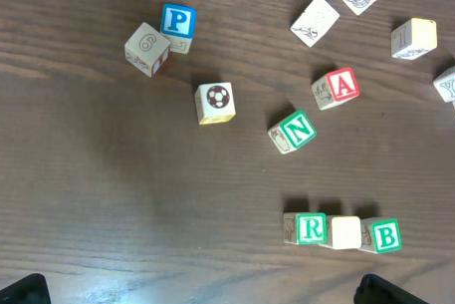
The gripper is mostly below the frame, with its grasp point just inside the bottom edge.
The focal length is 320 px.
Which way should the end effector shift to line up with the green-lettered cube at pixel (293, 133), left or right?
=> Right.
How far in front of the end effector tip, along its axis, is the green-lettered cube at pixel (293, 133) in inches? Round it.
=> 9 in.
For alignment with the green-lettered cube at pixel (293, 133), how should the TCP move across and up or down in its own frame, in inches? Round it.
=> Right 3 in; down 1 in.
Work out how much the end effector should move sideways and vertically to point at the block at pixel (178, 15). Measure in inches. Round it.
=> Left 1 in; up 3 in.
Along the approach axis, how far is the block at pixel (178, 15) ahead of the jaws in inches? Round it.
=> 10 in.
